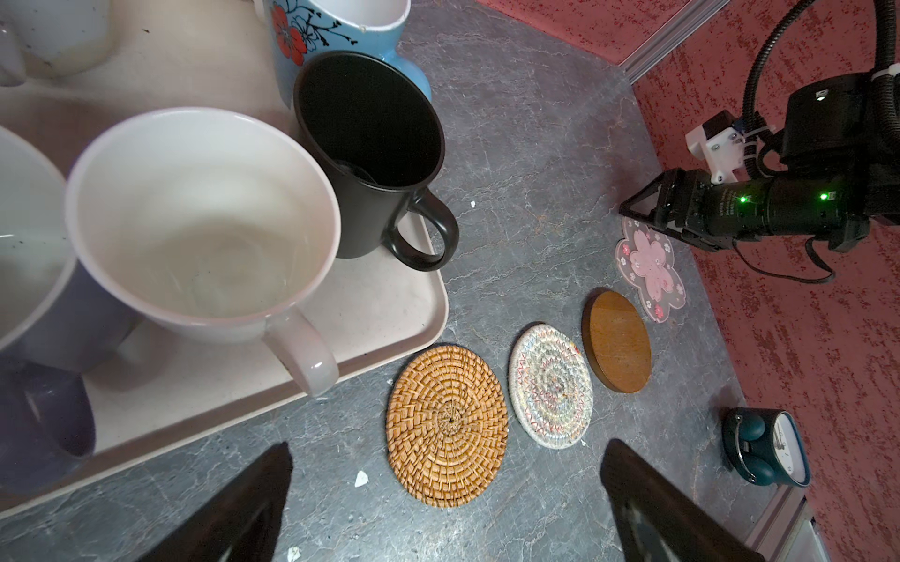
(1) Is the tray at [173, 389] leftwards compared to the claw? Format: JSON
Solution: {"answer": true}
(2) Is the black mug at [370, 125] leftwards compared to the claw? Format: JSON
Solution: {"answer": true}
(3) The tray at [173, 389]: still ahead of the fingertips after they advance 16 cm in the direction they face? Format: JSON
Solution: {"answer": false}
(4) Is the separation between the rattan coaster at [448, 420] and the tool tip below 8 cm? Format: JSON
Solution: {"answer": false}
